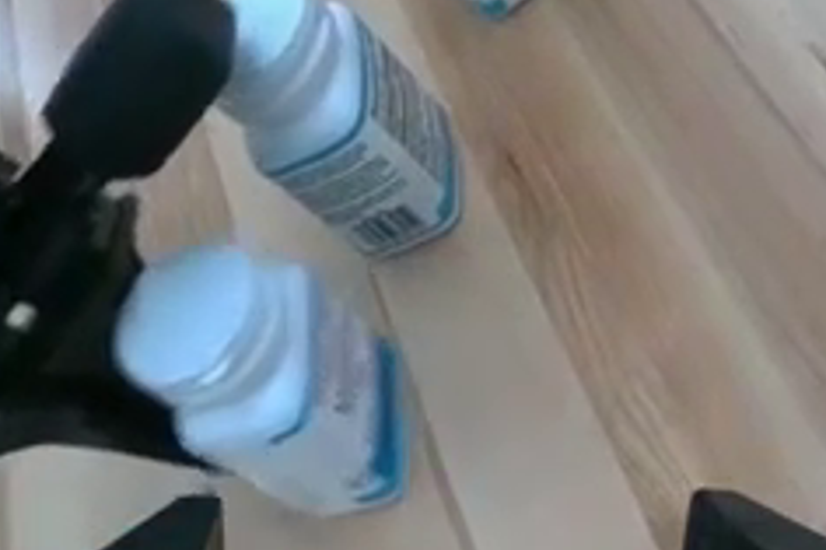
> Is a left pan the correct fix for the tiny bottle @ (243, 345) being off-centre?
yes
> Should a centred tool travel towards or away from the right side of the frame to grab the tiny bottle @ (243, 345)?
away from
